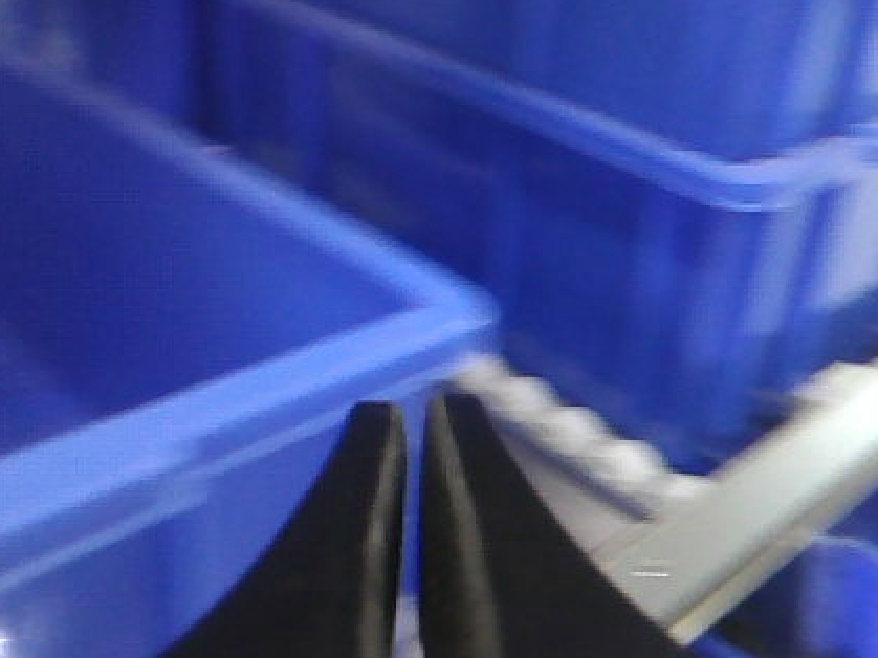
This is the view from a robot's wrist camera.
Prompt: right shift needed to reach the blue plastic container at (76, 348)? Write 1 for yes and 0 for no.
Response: 0

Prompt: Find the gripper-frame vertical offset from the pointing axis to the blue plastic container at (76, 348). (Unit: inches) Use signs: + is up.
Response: -7.0

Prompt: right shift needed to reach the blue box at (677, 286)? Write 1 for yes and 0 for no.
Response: 1

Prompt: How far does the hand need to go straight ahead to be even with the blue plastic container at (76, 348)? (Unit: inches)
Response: 13.8

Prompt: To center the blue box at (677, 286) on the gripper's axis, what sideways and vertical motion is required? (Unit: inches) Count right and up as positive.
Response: 5.1, -5.7

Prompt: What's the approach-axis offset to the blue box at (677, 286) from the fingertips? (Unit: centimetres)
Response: 34.9

